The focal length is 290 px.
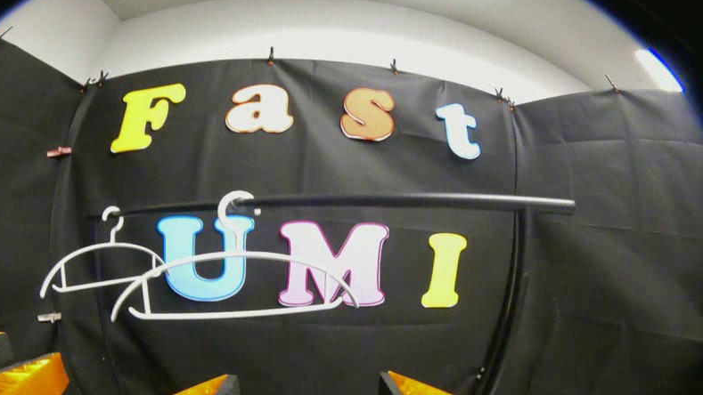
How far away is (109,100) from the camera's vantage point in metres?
0.771

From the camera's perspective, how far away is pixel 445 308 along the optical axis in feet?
3.103

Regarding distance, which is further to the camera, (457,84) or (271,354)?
(457,84)

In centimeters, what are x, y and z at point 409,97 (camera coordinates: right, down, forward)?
(25.2, -48.4, 111.8)

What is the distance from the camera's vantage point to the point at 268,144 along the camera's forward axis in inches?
36.33

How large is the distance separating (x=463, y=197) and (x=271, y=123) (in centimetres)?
81.2

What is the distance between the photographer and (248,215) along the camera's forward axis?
2.788 ft

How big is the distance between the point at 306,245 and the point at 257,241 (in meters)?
0.159

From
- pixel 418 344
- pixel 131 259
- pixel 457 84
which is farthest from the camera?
pixel 457 84

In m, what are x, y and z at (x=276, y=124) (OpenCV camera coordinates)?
(-0.247, -0.296, 0.943)

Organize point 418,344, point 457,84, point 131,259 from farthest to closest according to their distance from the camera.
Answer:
point 457,84 → point 418,344 → point 131,259

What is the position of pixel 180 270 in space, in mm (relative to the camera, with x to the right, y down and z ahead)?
(-535, 244, 746)

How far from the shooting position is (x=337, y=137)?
99.7 centimetres

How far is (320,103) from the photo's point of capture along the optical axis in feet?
3.329

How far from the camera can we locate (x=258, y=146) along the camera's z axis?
912mm

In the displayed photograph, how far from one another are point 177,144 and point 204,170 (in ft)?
0.510

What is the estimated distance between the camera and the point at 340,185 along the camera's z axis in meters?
0.955

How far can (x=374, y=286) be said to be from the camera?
0.899 meters

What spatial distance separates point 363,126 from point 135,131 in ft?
2.716

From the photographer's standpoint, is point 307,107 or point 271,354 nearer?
point 271,354

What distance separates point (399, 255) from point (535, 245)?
597 millimetres

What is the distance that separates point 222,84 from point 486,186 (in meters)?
1.116

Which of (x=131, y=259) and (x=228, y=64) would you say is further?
(x=228, y=64)
